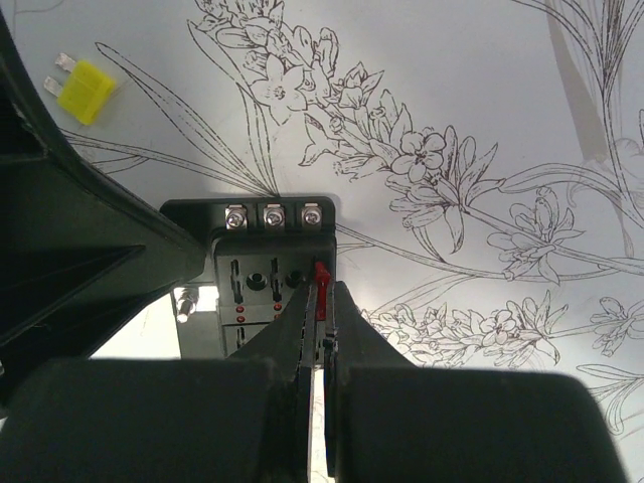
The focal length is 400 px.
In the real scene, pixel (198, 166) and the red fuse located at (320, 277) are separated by 7cm, point to point.
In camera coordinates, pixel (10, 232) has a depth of 8cm.
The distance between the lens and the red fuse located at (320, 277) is 14cm.
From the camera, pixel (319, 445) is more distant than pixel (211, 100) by 7cm.
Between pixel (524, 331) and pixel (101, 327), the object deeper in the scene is pixel (524, 331).
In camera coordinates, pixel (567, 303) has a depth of 20cm.
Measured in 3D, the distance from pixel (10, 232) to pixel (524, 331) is 22cm.
